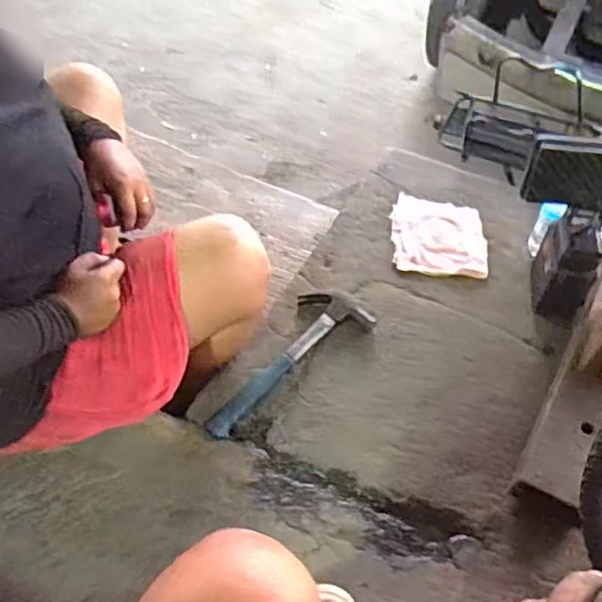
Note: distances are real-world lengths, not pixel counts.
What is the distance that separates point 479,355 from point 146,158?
1497 millimetres

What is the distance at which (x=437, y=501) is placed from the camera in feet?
3.032

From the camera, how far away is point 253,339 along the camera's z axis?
1.084 metres

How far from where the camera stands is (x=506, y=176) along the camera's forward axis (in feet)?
4.513

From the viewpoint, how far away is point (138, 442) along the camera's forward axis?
3.212 ft

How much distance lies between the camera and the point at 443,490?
937mm

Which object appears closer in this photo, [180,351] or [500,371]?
[180,351]

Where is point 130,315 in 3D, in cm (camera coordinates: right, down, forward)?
(-22.5, 2.3, 87.1)

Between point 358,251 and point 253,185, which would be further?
point 253,185

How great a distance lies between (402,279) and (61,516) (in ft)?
2.237

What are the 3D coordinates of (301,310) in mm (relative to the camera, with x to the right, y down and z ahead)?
(3, 20, 1106)

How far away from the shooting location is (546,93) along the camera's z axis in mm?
2086

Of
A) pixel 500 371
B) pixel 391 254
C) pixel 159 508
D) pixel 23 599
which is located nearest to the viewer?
pixel 23 599

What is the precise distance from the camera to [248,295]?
3.117 feet

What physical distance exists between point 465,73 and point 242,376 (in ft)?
4.996

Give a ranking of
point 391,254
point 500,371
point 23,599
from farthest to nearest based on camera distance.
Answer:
point 391,254, point 500,371, point 23,599

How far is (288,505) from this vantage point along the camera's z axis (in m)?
0.927

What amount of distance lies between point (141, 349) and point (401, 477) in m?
0.427

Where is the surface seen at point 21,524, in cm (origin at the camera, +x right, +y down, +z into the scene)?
(-40.9, 33.1, 93.0)

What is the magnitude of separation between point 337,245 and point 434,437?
1.323ft

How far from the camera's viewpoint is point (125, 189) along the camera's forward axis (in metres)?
0.931

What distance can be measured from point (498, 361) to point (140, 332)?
0.593m

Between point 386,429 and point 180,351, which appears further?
point 386,429
